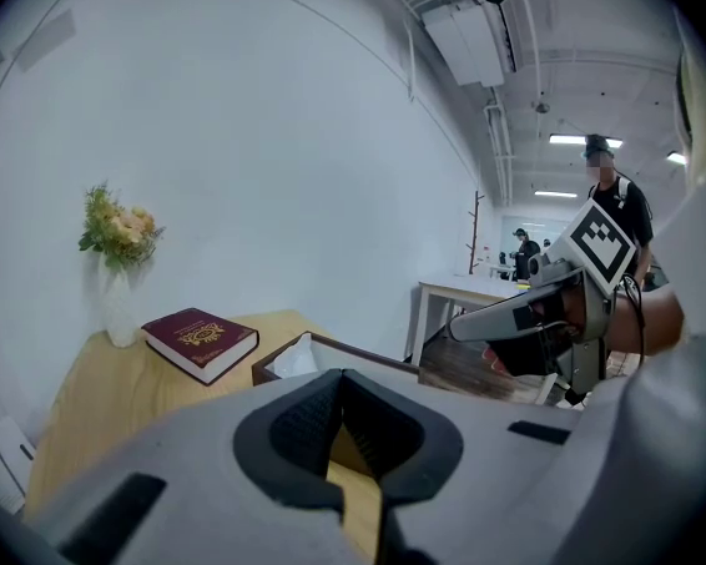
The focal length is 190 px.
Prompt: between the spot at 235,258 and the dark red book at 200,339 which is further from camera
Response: spot at 235,258

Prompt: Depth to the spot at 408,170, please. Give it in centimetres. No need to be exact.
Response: 101

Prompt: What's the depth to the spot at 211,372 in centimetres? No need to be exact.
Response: 24

